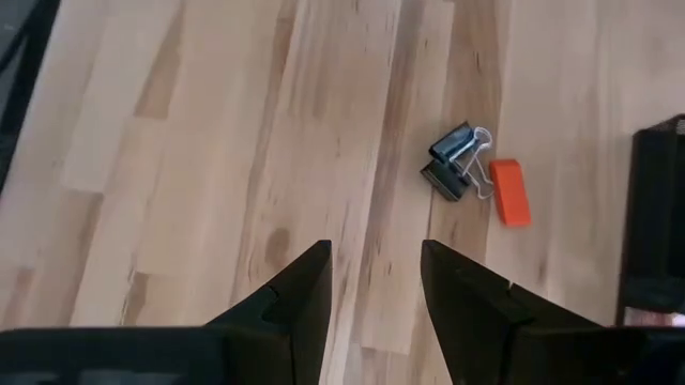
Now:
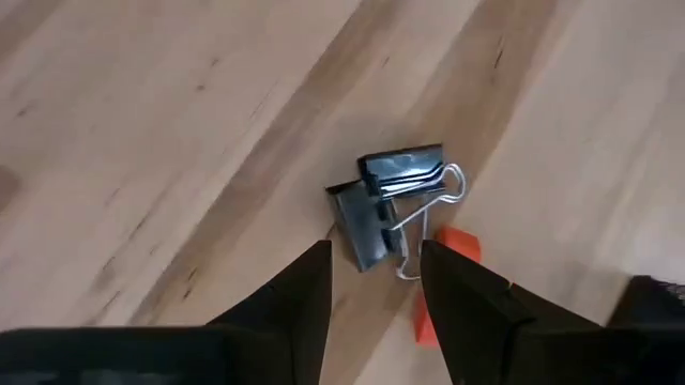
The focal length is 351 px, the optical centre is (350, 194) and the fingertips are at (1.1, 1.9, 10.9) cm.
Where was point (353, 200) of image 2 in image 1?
[436, 170]
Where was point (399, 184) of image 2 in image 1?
[455, 151]
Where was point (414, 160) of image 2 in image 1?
[457, 136]
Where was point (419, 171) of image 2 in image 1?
[462, 140]
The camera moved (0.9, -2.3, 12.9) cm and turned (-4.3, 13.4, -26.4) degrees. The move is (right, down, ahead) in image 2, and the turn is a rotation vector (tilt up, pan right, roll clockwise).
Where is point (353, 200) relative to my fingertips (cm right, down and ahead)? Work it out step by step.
Match in image 1: (436, 170)
Lens distortion: small
Without the rotation = (436, 170) rotated by (4.3, -13.4, 26.4) degrees = (363, 167)
Shift in y = 167 - 200 = -33 px
Pixels from centre = 167 - 194 = -27 px
Depth = (focal length * move down - pixels from centre * move ahead) / shift = (351 * (-2.3) - (-27) * 12.9) / (-33) = (-807.3 - (-348.3)) / (-33) = -459 / (-33) = 13.9 cm
Right of the camera = (x - centre x) * depth / focal length = (353 - 350) * 13.9 / 351 = 0.1 cm
Down from the camera = (y - centre y) * depth / focal length = (200 - 194) * 13.9 / 351 = 0.2 cm
Offset = (right, down, depth) - fingertips = (0.1, 0.2, 13.9) - (1.1, 1.9, 10.9) = (-1.0, -1.7, 3.0) cm
Between the fingers? no
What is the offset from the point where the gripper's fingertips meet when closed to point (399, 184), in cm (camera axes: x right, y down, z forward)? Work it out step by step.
Match in image 1: (455, 151)
Lens distortion: small
Without the rotation = (455, 151) rotated by (4.3, -13.4, 26.4) degrees = (387, 159)
Shift in y = 159 - 184 = -25 px
Pixels from centre = 159 - 194 = -35 px
Depth = (focal length * move down - pixels from centre * move ahead) / shift = (351 * (-2.3) - (-35) * 12.9) / (-25) = (-807.3 - (-451.5)) / (-25) = -355.8 / (-25) = 14.2 cm
Right of the camera = (x - centre x) * depth / focal length = (399 - 350) * 14.2 / 351 = 2.0 cm
Down from the camera = (y - centre y) * depth / focal length = (184 - 194) * 14.2 / 351 = -0.4 cm
Offset = (right, down, depth) - fingertips = (2.0, -0.4, 14.2) - (1.1, 1.9, 10.9) = (0.9, -2.3, 3.3) cm
Between the fingers? no
